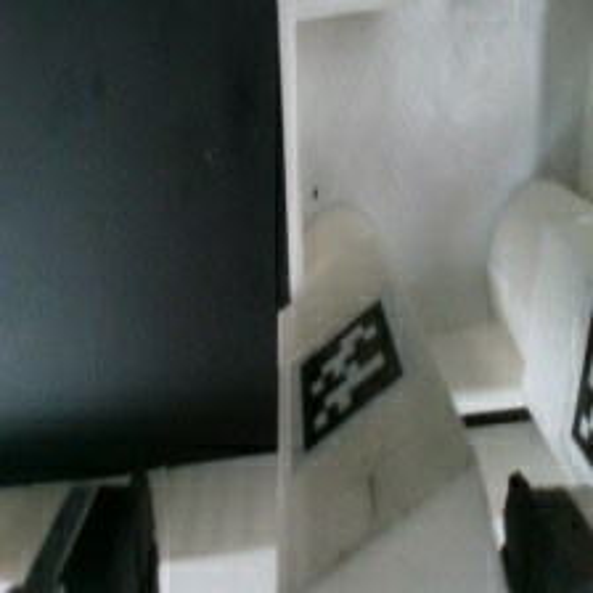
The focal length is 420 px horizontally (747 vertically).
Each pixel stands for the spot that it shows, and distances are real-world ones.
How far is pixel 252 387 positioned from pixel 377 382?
3.31 inches

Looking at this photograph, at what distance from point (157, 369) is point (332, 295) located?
77mm

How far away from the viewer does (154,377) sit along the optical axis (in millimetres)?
153

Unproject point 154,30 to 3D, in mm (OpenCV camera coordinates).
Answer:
(-45, -45, 128)

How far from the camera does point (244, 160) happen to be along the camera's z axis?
0.138 m

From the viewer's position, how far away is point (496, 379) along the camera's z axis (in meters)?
0.131

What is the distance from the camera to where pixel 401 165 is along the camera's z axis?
0.139 metres

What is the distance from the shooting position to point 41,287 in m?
0.144

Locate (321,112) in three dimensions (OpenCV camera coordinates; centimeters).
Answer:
(0.7, -3.2, 13.4)

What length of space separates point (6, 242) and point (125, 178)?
4.3cm

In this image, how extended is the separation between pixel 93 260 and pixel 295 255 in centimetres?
7.3

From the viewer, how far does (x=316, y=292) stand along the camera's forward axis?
113mm

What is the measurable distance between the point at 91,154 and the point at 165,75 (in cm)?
2.9

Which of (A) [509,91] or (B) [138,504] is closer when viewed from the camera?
(B) [138,504]

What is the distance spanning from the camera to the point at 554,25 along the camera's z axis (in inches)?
5.18

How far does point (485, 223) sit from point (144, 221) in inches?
4.58

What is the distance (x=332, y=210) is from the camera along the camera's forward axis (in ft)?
0.460

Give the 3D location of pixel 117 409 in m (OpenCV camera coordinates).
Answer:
(-0.068, 0.024, 0.155)

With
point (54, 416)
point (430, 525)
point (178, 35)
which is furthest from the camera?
point (54, 416)

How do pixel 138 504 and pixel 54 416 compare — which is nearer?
pixel 138 504

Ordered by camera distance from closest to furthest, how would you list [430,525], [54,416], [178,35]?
[430,525] < [178,35] < [54,416]

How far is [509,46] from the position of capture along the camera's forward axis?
132mm
